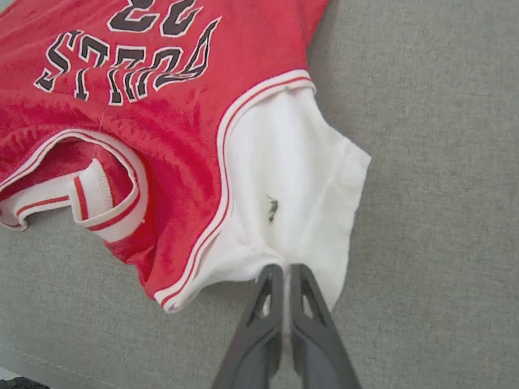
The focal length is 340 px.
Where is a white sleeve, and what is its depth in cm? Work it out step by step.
Location: (297, 167)
Edge pixels: (230, 196), (349, 241)
Apparent size = √((349 - 230)² + (241 - 196)²) = 127 px
Actual size ≈ 5.4 cm
Depth = focal length · actual size / apparent size = 340 · 5.4 / 127 = 14.5 cm
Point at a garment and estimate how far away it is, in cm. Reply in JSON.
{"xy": [120, 106], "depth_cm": 22.8}
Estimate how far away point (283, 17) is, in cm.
21.3
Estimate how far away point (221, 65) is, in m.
0.208
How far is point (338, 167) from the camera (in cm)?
14.8
